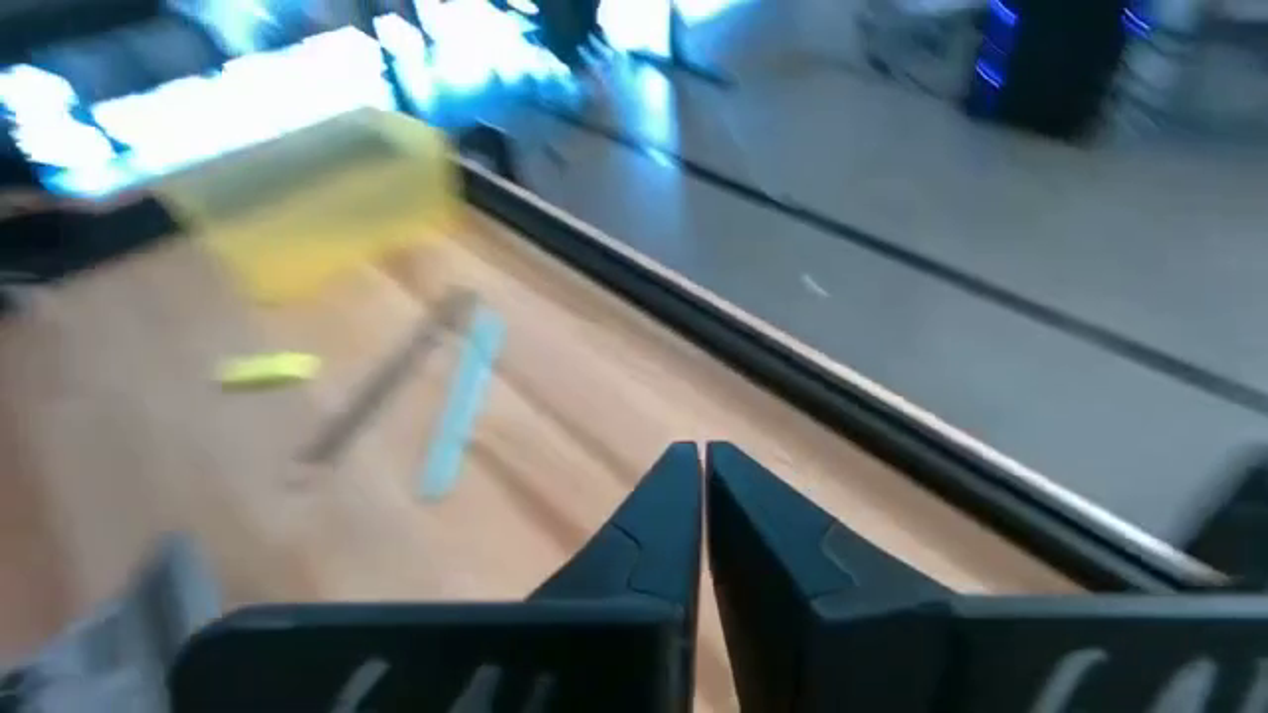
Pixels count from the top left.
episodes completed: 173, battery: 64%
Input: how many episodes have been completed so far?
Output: 173 episodes have been completed.
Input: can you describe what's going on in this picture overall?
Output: it's a blurry, tilted view over a wooden table with a dark edge, with gripper fingers at the bottom. on the table there's a yellow container, a small yellow-green item, a long thin greyish item and a light blue strip. past the table there's a grey floor and some bright light at the top left.
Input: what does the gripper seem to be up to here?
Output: probably picking up or sorting small items on the table
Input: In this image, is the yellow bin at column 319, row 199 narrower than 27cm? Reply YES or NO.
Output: YES
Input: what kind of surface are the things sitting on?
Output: a light wooden tabletop
